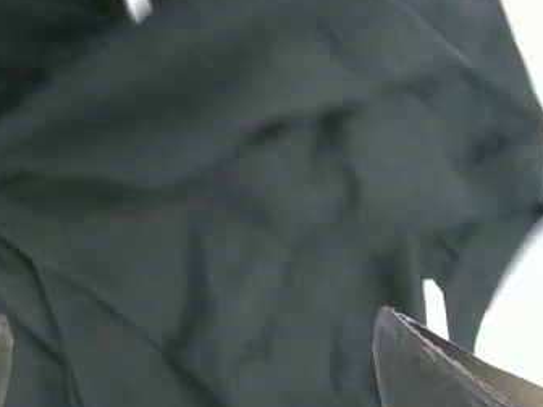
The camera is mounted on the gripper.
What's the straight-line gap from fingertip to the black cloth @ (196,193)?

Roughly 6.2 in

